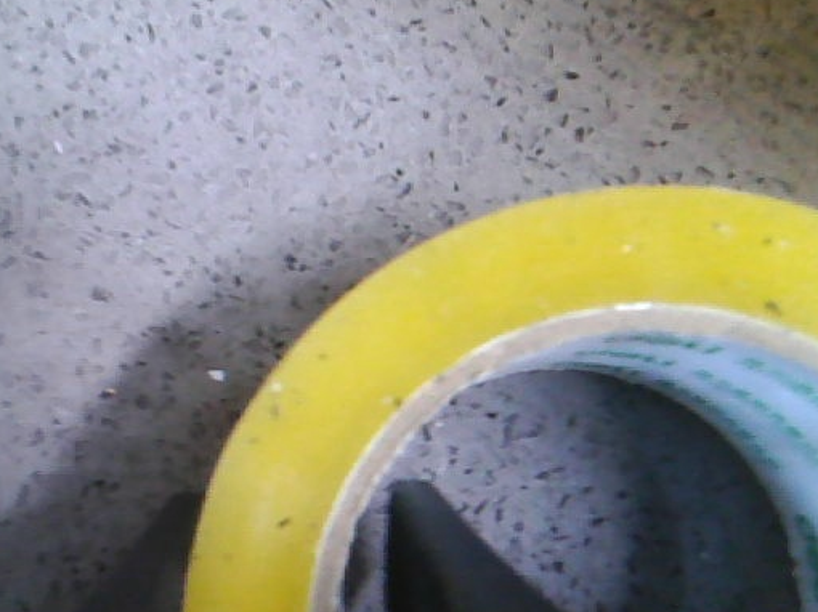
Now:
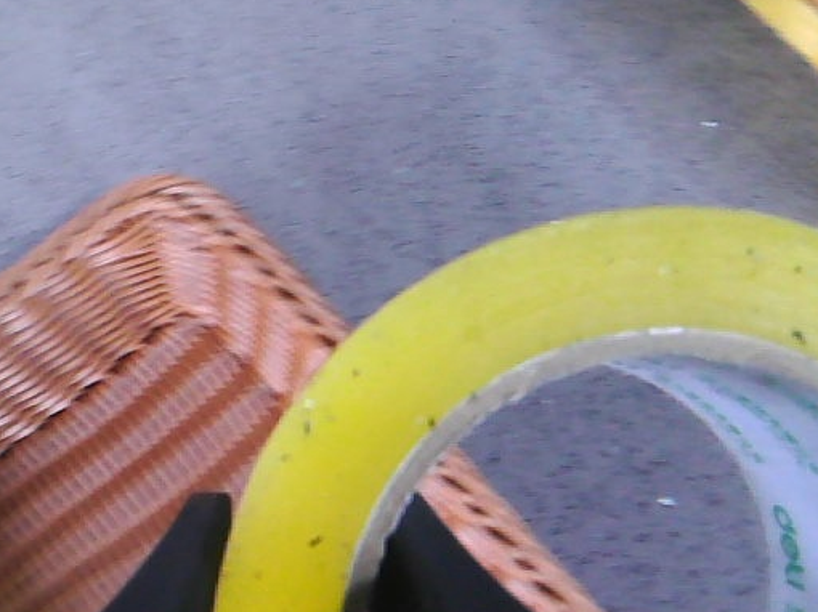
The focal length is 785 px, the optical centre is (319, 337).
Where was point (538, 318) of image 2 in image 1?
moved
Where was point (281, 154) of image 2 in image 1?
out of view
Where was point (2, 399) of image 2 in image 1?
out of view
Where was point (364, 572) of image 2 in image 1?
moved
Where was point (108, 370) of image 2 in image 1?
out of view
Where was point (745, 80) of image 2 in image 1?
out of view
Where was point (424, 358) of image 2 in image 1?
moved
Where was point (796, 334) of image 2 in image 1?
moved
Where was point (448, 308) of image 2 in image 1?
moved
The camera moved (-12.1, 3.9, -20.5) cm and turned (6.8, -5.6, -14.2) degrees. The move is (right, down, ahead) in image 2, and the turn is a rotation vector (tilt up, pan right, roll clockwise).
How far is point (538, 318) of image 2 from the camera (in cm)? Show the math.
Same point in image 1: it moved, so can't triangulate
Estimated depth ≈ 9.0 cm
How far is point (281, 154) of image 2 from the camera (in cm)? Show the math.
Same point in image 1: out of view, so can't triangulate
Estimated depth ≈ 39.3 cm
